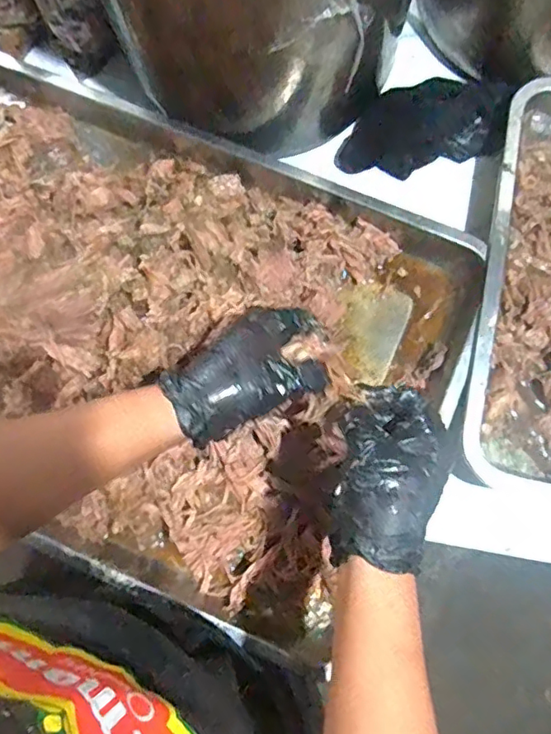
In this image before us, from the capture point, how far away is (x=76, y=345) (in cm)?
46.8

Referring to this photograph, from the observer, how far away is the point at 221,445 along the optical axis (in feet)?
1.450

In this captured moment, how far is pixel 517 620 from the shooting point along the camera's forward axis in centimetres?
107.6

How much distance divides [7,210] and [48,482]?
0.978ft

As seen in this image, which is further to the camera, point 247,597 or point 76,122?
point 76,122

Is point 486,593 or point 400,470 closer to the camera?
point 400,470

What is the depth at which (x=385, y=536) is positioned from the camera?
309 millimetres

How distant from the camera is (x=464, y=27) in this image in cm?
56.0

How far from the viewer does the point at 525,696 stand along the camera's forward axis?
1.029m

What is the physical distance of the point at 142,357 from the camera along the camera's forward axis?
408 millimetres

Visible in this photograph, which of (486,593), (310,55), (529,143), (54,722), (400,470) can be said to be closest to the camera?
(54,722)

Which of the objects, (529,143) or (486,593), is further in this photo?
(486,593)

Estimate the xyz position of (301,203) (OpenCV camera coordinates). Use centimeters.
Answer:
(2.5, -15.5, 52.9)

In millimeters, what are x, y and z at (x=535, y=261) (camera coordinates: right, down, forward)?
(241, -97, 518)

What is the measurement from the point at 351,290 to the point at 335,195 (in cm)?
9.0

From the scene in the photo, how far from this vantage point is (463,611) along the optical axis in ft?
3.604

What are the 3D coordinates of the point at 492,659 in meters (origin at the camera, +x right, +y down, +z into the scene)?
(0.416, 0.562, 1.075)

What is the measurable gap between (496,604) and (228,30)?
3.571 ft

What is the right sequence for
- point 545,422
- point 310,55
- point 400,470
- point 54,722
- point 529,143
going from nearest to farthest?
point 54,722, point 400,470, point 310,55, point 545,422, point 529,143

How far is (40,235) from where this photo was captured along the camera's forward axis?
479 mm

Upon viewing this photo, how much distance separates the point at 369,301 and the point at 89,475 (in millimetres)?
307

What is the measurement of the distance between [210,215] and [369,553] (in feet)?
1.068

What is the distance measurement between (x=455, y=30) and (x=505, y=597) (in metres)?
0.980
